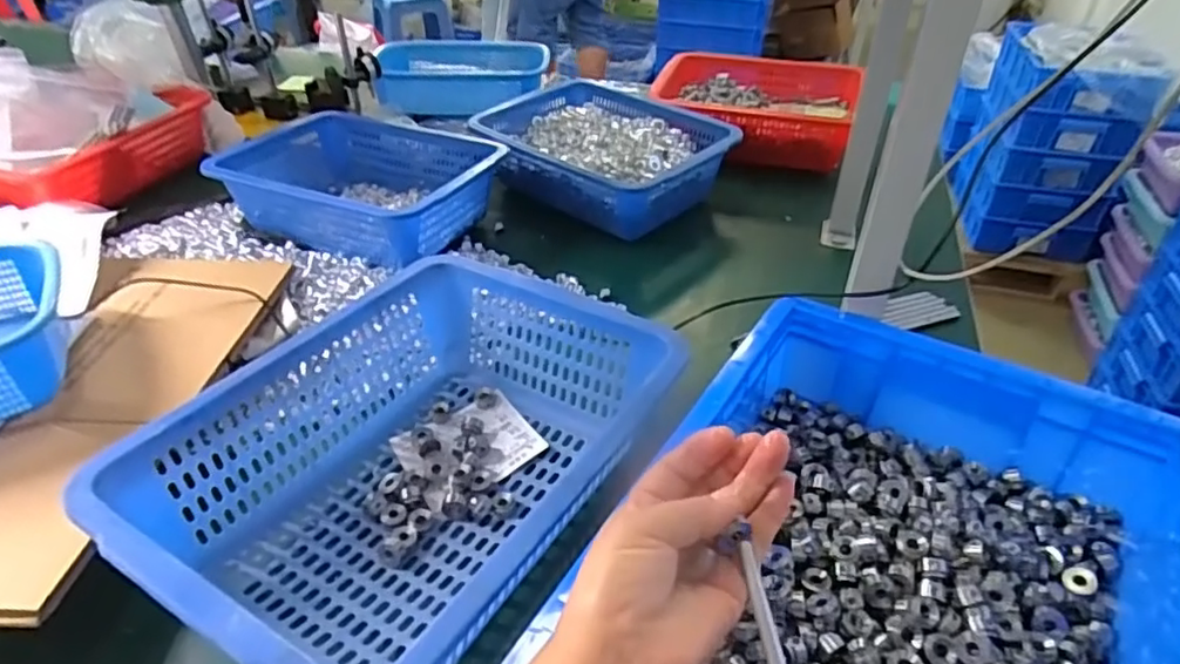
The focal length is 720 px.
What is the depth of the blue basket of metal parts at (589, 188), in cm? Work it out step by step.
Edge pixels: (470, 117), (705, 198)
Physical size ~ 33.9 cm
Size in the image = sqrt((705 - 470)**2 + (198 - 117)**2) = 249 px
Distance = focal length * physical size / size in the image = 720 * 33.9 / 249 = 98.0 cm
